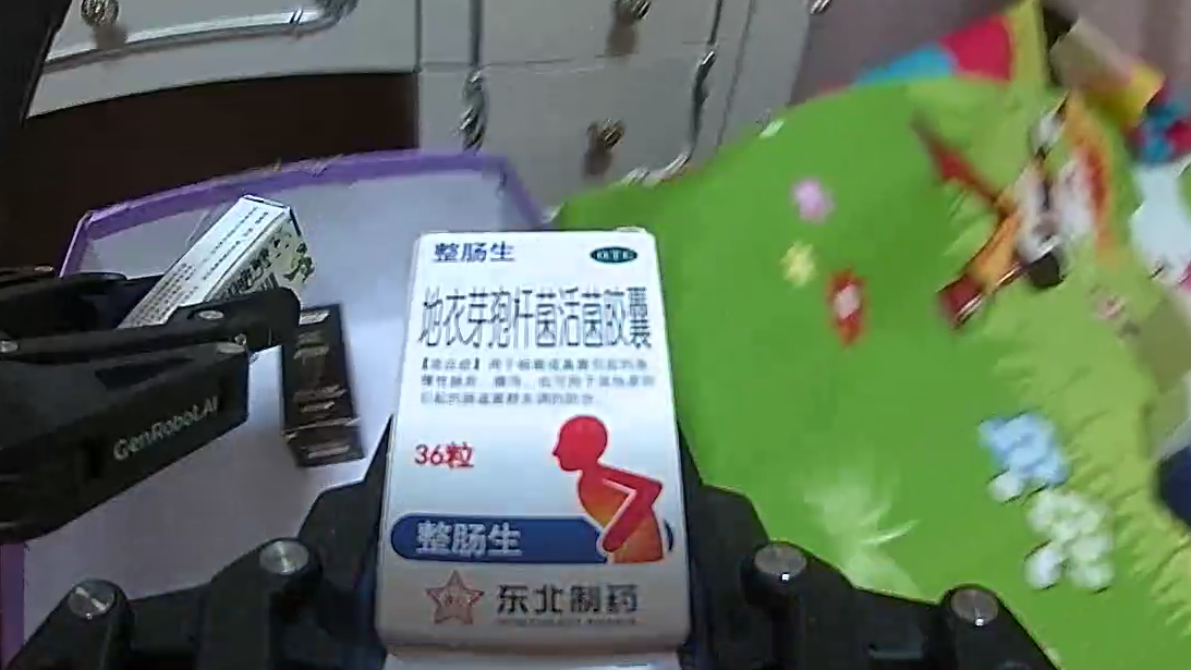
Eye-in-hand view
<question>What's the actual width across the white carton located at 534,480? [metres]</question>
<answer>Roughly 0.041 metres</answer>
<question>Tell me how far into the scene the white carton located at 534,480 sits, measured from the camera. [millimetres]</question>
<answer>Roughly 89 millimetres</answer>
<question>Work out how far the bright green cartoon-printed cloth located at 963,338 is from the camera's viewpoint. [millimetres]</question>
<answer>Roughly 281 millimetres</answer>
